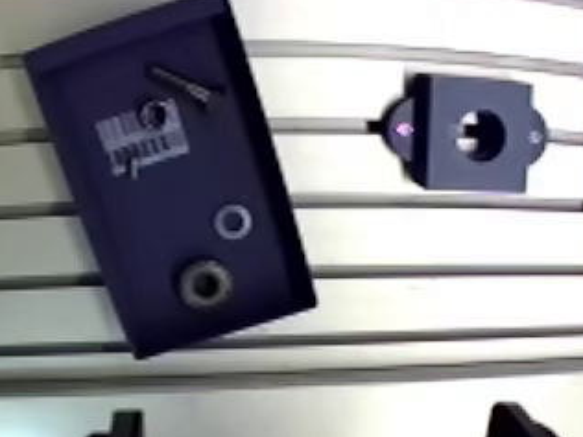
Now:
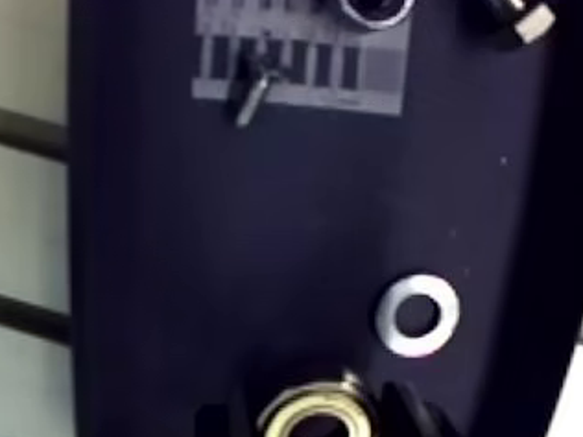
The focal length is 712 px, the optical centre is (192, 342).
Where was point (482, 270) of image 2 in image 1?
[253, 194]
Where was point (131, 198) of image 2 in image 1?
[106, 218]
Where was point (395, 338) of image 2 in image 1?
[228, 233]
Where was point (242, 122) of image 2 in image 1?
[134, 177]
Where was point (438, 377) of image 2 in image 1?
[257, 244]
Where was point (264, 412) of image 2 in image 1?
[181, 277]
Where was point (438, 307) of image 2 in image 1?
[239, 215]
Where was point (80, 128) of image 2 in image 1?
[78, 200]
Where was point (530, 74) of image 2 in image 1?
[234, 112]
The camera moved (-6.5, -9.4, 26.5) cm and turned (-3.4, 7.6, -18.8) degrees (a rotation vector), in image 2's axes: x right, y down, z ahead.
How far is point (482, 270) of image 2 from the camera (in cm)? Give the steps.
Match in image 1: (253, 194)
Lens distortion: too large to triangulate
Depth by eye ≈ 18.0 cm
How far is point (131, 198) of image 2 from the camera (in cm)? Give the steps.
Match in image 1: (106, 218)
Lens distortion: small
Without the rotation = (106, 218) rotated by (3.4, -7.6, 18.8) degrees = (62, 134)
Disparity in x = 62 - 131 = -69 px
Pixels from centre = 62 - 192 = -130 px
Depth = (focal length × move right - pixels from centre × move ahead) / disparity = (712 × (-6.5) - (-130) × 26.5) / (-69) = (-4628 - (-3445)) / (-69) = -1183 / (-69) = 17.1 cm
